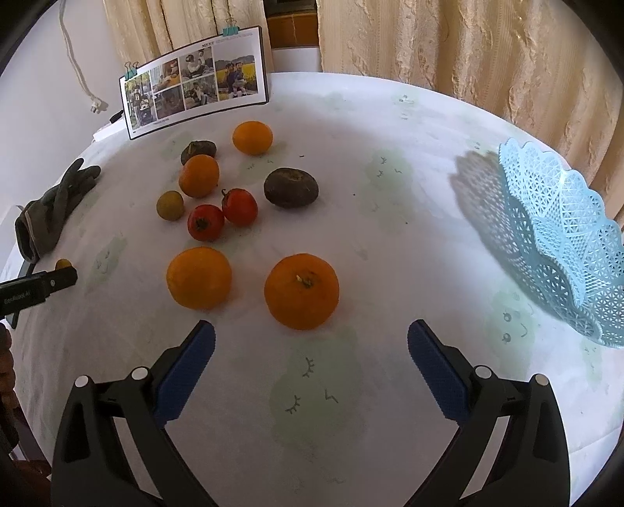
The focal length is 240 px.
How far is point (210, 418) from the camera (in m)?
0.102
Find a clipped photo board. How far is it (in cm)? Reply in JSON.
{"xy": [213, 74], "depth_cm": 28.4}
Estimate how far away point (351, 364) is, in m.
0.116
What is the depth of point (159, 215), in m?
0.176
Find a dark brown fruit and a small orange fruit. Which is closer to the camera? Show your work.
Dark brown fruit: at (289, 187), depth: about 16.6 cm
Small orange fruit: at (302, 291), depth: about 10.9 cm
Compare the depths: 10.9 < 16.6
Answer: small orange fruit
